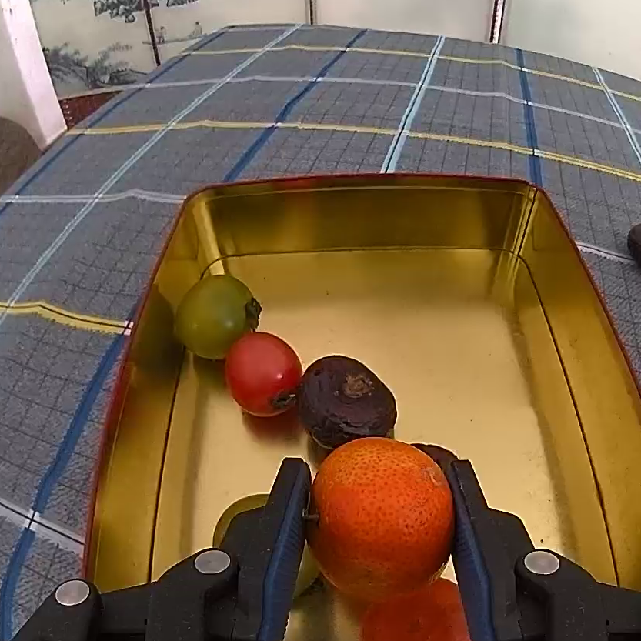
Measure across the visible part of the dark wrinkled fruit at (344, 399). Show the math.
True size ~ 3.5 cm
Edge pixels: (298, 411), (388, 388)
Size in pixels = sqrt((388 - 298)**2 + (411 - 388)**2) = 93 px
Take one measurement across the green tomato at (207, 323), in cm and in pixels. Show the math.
True size ~ 3.7 cm
Edge pixels: (185, 346), (246, 285)
Size in pixels = sqrt((246 - 185)**2 + (346 - 285)**2) = 86 px
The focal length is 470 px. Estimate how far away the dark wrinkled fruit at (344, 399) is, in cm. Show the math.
Depth = focal length * true size / size in pixels = 470 * 3.5 / 93 = 17.7 cm
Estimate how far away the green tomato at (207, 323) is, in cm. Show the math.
Depth = focal length * true size / size in pixels = 470 * 3.7 / 86 = 20.2 cm
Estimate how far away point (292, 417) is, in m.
0.19
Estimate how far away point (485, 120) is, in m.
0.36
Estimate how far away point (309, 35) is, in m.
0.52
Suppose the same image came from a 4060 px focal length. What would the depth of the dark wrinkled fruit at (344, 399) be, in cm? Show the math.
Depth = focal length * true size / size in pixels = 4060 * 3.5 / 93 = 152.8 cm
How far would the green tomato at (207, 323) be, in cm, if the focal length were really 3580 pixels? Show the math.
Depth = focal length * true size / size in pixels = 3580 * 3.7 / 86 = 154.0 cm
